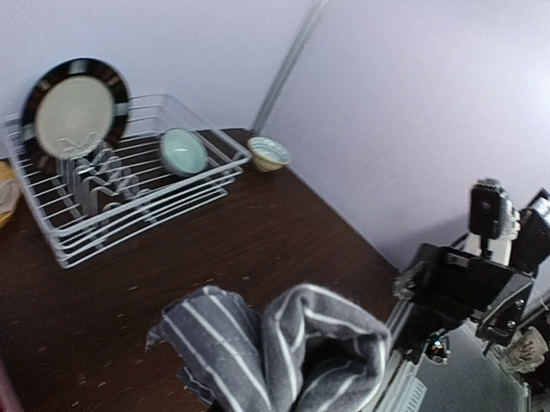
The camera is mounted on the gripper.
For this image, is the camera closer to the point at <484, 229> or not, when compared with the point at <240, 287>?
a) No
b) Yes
b)

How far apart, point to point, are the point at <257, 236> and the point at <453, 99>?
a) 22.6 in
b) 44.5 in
a)

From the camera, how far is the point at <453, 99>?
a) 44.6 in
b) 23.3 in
b)

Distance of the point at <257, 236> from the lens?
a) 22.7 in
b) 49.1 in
a)

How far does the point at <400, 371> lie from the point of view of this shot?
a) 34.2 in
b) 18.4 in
b)

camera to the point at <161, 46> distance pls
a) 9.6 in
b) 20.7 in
b)

